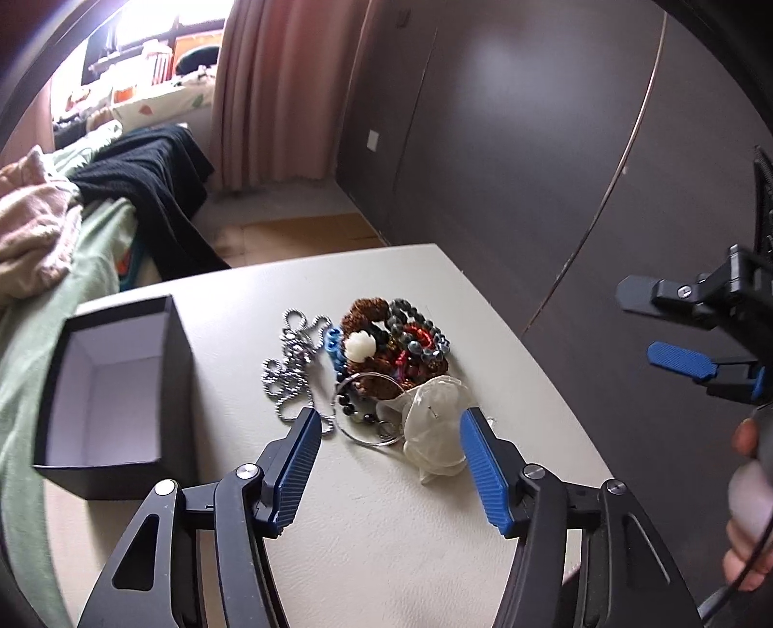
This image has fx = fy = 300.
Before I do anything, I need to know how wide the white carved flower at pixel <356, 346> is. -> Approx. 1.7 cm.
Which object lies further away from the lens, the black blanket at pixel <155, 189> or the translucent pouch at pixel <435, 425>? -> The black blanket.
What distance separates the white carved flower at pixel <356, 346> from the camera? -> Approx. 16.7 cm.
In this picture, how far from the camera is the white table at pixel <387, 522>? -> Approx. 14.5 cm.
